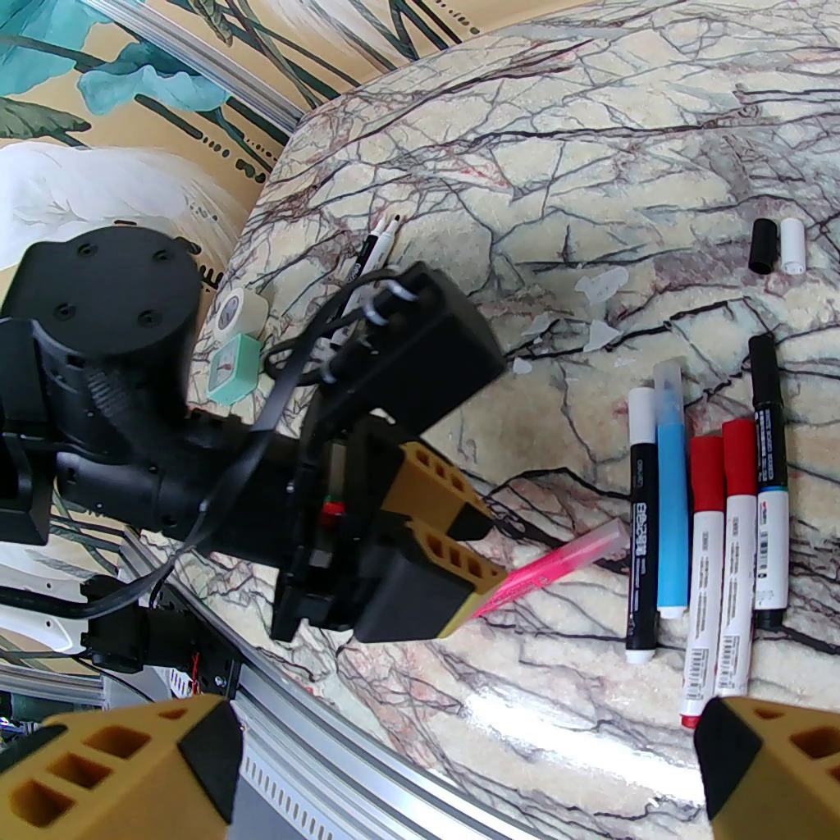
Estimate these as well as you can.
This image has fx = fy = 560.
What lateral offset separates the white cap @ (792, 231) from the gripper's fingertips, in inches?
right: 6.9 inches

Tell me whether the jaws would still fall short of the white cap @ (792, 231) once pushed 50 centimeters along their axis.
no

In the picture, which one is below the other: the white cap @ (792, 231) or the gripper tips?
the gripper tips

